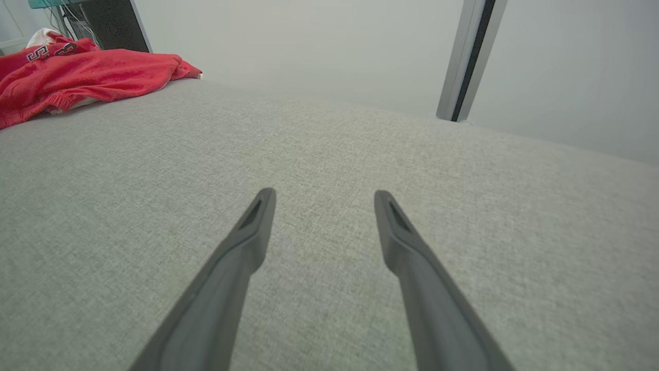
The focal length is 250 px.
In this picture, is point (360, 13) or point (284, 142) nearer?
point (284, 142)

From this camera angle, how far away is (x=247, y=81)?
0.754 metres

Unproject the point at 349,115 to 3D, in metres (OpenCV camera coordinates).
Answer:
(0.025, -0.077, 0.291)

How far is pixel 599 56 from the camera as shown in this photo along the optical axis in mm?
380

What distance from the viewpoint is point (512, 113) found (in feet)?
1.601

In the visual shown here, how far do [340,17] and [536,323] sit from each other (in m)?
0.599

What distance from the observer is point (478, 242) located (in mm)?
138

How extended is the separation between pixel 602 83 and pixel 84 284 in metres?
0.683

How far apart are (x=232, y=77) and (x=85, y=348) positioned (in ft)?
2.636

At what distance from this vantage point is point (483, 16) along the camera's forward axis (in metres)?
0.435

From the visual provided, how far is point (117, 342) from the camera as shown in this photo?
104 millimetres

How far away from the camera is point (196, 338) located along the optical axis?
0.176 feet

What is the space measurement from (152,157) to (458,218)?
0.789 feet

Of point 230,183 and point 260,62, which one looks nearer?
point 230,183

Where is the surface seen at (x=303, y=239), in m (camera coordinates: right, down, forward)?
(-0.014, 0.032, 0.142)

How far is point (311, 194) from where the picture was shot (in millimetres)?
171

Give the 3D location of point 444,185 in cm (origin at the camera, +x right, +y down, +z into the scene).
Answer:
(8.2, 0.3, 17.8)

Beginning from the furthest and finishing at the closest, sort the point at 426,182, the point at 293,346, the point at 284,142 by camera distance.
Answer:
the point at 284,142
the point at 426,182
the point at 293,346

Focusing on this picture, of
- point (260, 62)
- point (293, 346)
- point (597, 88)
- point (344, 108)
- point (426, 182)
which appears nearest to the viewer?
point (293, 346)

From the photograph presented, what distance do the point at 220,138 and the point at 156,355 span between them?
0.690ft

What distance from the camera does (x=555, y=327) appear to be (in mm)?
102

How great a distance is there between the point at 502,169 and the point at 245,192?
19.7 centimetres

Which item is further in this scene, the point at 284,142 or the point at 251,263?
the point at 284,142
